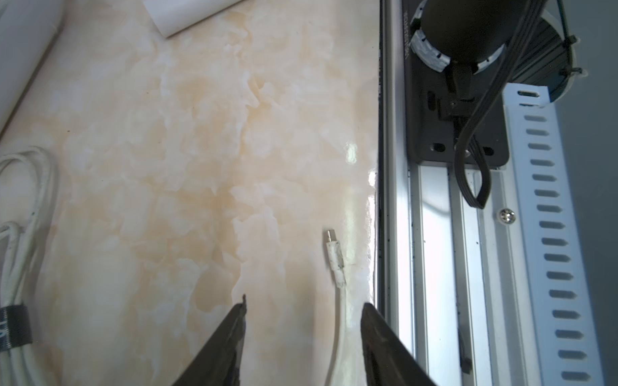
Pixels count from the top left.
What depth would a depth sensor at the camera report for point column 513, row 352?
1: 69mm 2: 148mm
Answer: 2
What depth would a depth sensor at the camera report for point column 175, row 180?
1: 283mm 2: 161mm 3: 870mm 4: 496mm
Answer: 2
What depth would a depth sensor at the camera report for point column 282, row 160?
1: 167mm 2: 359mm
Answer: 1
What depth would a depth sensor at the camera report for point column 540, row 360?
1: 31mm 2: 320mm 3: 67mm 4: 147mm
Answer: 4
